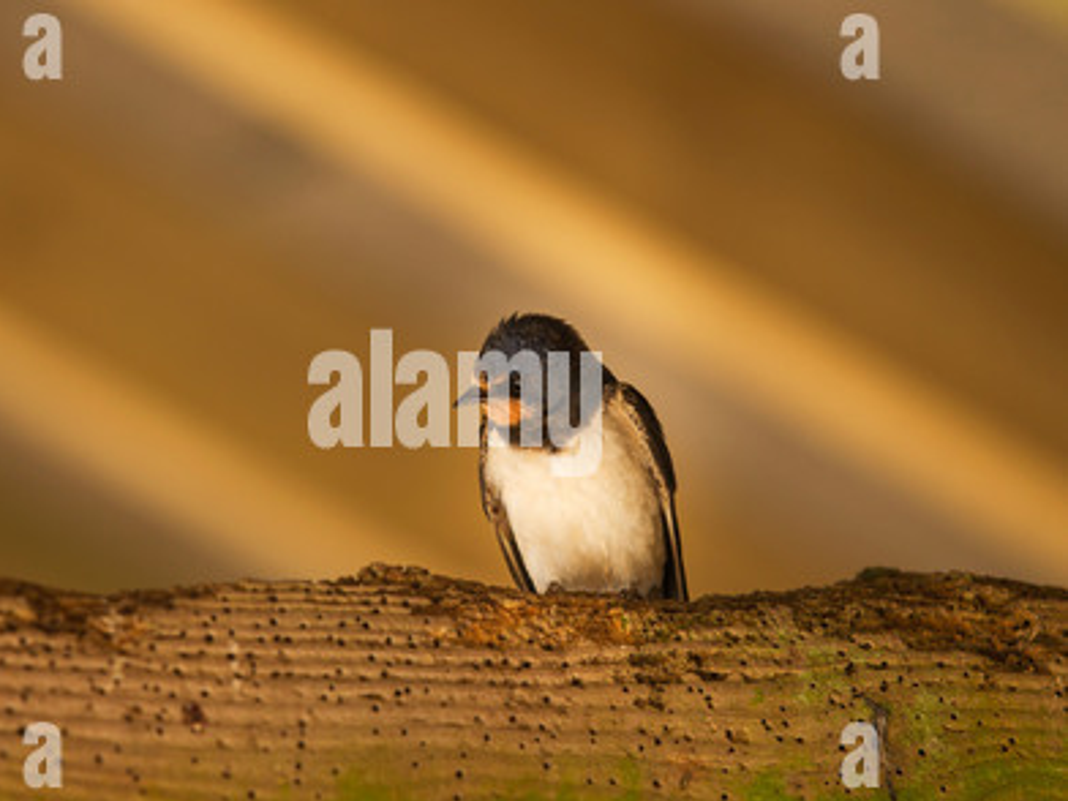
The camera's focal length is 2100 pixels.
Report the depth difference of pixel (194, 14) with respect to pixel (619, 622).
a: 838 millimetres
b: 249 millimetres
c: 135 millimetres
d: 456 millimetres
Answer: b
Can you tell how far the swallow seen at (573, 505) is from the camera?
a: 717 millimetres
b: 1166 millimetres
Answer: a
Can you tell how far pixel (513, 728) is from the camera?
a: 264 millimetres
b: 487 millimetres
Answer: b
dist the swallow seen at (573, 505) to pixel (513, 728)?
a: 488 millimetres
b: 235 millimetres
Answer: b
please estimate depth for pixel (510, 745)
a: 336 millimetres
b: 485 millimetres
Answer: b
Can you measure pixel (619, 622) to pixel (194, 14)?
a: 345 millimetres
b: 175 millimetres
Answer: a
